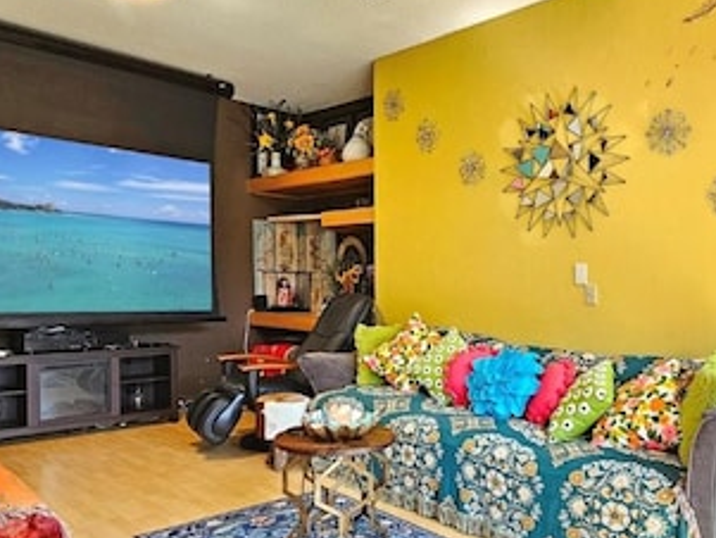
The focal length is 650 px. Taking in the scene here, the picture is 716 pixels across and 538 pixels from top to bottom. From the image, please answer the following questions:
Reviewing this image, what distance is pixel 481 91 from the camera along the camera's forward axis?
4.00m

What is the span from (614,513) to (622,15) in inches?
97.6

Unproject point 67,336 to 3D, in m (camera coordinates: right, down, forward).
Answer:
(-1.98, 0.50, 4.95)

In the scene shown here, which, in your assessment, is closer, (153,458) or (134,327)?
(153,458)

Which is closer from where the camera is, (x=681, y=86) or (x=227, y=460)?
(x=681, y=86)

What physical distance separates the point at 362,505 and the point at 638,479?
1.15 m

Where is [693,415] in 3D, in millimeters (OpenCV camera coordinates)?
(1268, 551, 2230)

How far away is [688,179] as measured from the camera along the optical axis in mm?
2913

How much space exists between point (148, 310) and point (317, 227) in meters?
1.60

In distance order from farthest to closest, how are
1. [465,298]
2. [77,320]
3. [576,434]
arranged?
1. [77,320]
2. [465,298]
3. [576,434]

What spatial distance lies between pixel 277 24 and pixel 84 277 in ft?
7.50

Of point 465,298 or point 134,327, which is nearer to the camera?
point 465,298

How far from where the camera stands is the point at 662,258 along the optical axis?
119 inches

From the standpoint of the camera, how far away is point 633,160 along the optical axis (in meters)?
3.15

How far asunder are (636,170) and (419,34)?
179 cm

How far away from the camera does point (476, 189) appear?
4018 millimetres

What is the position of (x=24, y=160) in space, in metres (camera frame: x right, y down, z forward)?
(-2.16, -0.70, 4.89)

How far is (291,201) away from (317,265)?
0.68m

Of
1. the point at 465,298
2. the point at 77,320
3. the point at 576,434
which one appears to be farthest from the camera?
the point at 77,320

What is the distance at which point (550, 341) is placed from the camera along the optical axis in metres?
3.56

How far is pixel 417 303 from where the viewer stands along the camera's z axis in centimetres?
446

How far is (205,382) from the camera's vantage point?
579 cm

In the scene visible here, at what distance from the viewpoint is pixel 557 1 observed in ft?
11.7
